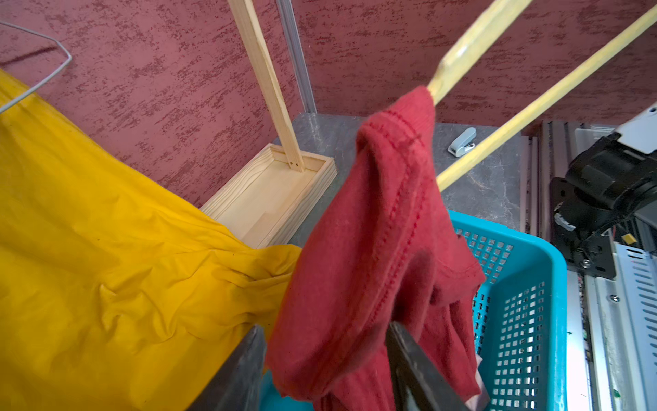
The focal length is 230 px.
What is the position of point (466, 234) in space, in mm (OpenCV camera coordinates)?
(214, 44, 353)

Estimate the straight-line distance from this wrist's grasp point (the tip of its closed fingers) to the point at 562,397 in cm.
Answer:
26.8

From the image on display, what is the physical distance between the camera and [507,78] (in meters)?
0.578

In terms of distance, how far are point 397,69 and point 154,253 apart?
74.1 cm

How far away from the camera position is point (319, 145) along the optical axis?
2.444 ft

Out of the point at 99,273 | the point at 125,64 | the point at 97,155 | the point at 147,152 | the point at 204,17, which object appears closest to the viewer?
the point at 99,273

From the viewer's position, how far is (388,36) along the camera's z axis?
0.642m

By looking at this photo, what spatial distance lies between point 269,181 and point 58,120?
404 millimetres

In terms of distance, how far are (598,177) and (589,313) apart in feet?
0.599

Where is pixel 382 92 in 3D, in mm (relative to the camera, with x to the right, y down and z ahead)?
(184, -343, 757)

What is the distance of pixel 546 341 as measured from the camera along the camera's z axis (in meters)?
0.241

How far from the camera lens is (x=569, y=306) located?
337 millimetres

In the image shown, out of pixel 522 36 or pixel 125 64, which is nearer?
pixel 125 64

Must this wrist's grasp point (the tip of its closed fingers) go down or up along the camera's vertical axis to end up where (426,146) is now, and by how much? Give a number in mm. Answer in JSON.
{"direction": "up", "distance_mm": 70}

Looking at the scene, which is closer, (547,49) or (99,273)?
(99,273)

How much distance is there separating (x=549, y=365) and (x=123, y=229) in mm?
575

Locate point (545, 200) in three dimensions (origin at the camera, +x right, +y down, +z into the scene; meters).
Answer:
(0.430, -0.006, 0.452)

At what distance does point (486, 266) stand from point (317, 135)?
59.5cm

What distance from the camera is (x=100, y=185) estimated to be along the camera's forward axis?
354 millimetres

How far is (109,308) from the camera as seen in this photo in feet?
1.015

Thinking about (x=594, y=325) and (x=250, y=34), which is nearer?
(x=594, y=325)

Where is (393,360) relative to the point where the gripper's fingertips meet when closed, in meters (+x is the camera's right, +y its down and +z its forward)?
(0.026, 0.007, -0.005)

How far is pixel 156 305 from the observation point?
37.3 cm

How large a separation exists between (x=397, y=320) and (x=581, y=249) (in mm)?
450

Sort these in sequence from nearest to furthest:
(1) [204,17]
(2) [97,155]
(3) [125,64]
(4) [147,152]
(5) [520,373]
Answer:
1. (5) [520,373]
2. (2) [97,155]
3. (3) [125,64]
4. (4) [147,152]
5. (1) [204,17]

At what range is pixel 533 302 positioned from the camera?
0.286 metres

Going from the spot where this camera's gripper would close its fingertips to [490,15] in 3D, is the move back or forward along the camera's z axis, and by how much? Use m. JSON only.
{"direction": "back", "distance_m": 0.017}
